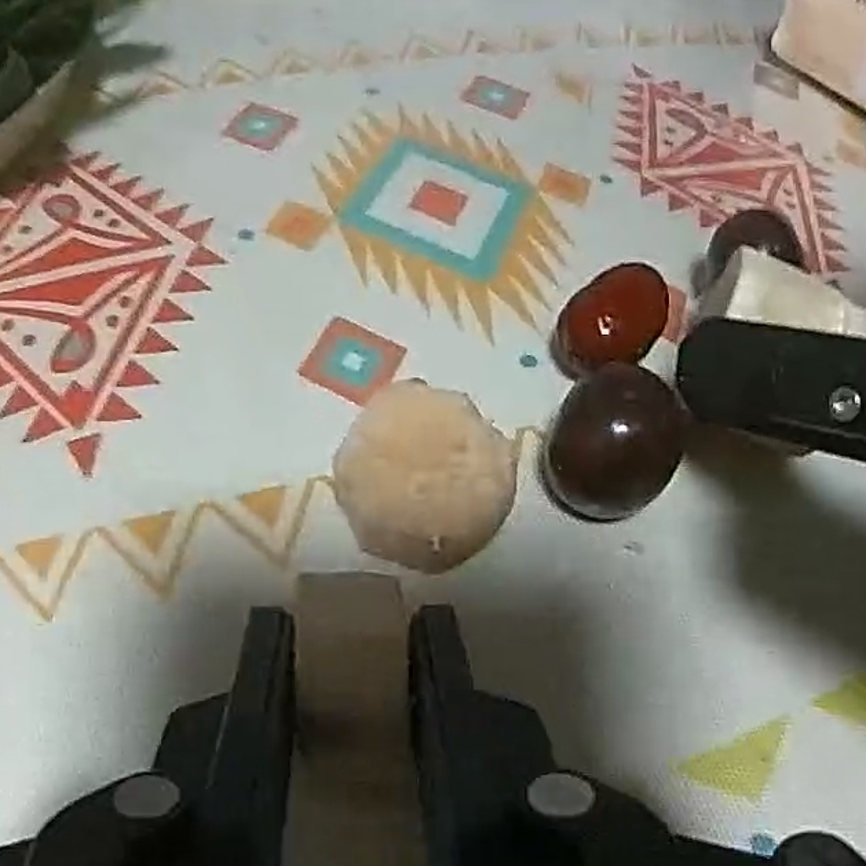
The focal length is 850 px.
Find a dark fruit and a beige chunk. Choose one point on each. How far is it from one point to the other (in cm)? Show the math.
Dark fruit: pixel (616, 438), depth ≈ 13.6 cm
Beige chunk: pixel (424, 475), depth ≈ 13.3 cm
Difference in the image plane ≈ 3.3 cm
Depth difference = 13.6 − 13.3 = 0.3 cm
Total distance = √(difference in the image plane² + depth difference²) = √(3.3² + 0.3²) = 3.3 cm
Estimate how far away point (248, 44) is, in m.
0.25
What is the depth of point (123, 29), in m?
0.26
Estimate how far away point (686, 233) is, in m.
0.20
